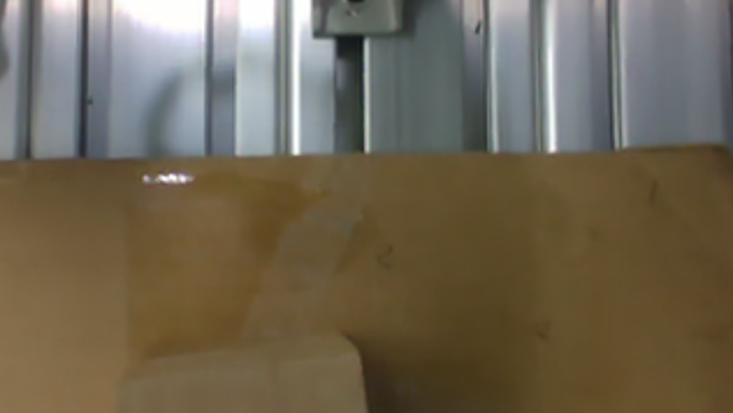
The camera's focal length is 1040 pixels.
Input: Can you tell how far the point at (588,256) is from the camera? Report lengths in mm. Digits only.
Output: 318
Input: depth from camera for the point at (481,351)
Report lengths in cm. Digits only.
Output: 31.3
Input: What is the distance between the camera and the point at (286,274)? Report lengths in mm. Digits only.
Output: 308
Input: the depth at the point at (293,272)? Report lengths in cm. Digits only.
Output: 30.8
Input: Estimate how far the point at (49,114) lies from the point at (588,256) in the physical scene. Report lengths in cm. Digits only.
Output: 16.6
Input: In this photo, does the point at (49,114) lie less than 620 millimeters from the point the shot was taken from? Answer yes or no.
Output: yes
